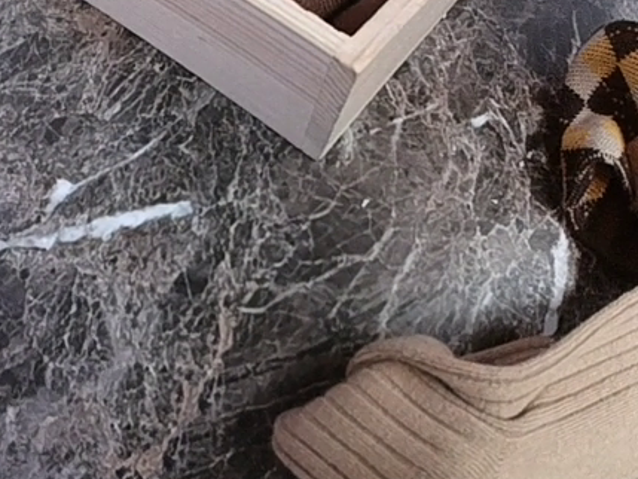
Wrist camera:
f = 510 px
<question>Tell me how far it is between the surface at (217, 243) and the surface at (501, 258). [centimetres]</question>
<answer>Around 9.1 centimetres.</answer>
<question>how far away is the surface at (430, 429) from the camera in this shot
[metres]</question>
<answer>Around 0.113 metres.</answer>
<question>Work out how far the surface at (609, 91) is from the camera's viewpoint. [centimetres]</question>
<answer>Around 16.3 centimetres.</answer>
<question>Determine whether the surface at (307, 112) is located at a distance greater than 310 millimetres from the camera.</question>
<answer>Nope.</answer>
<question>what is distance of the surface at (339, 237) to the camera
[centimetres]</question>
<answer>Around 15.3 centimetres.</answer>
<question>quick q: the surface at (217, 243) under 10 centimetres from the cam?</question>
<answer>Nope.</answer>
